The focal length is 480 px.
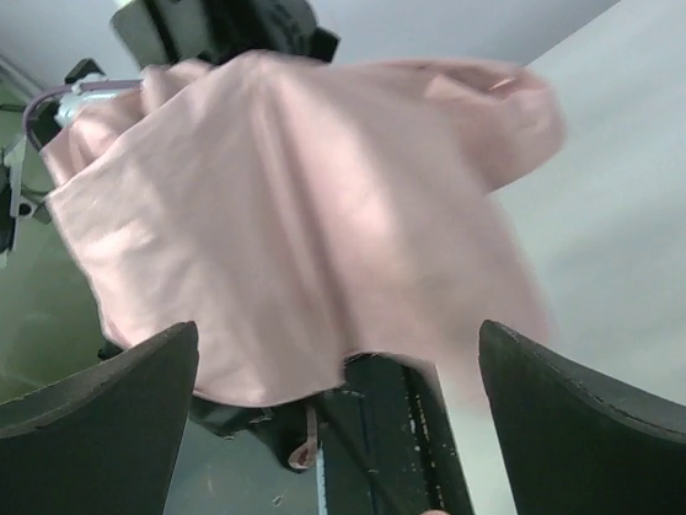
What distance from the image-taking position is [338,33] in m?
0.736

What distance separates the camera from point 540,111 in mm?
229

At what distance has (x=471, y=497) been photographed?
1.357 feet

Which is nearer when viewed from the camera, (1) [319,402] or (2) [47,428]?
(2) [47,428]

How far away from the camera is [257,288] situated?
0.189 metres

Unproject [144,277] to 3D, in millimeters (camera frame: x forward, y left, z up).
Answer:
(178, 74, -7)

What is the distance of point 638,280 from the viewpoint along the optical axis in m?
0.436

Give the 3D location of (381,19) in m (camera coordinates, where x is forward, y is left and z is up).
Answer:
(0.724, -0.058, 0.355)

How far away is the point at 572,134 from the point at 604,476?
0.601 metres

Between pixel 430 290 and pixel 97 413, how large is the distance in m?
0.134

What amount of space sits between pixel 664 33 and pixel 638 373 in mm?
448

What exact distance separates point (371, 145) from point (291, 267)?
0.187ft

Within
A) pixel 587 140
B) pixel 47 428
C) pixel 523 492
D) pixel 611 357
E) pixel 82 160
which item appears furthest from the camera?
pixel 587 140

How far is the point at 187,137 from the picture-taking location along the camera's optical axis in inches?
6.62

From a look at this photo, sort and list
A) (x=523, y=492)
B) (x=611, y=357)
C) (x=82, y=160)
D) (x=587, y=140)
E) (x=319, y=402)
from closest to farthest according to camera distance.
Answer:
(x=523, y=492) < (x=82, y=160) < (x=319, y=402) < (x=611, y=357) < (x=587, y=140)

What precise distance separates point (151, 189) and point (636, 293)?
1.403ft

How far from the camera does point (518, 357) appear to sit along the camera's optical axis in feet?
0.378

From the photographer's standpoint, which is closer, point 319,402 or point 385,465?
point 319,402

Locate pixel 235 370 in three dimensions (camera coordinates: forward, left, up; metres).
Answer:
(0.195, 0.044, -0.046)

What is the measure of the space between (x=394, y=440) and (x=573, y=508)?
1.420 ft

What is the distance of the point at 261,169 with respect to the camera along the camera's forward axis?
7.10 inches

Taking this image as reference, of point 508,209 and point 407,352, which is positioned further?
point 508,209

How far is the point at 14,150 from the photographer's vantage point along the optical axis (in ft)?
2.404
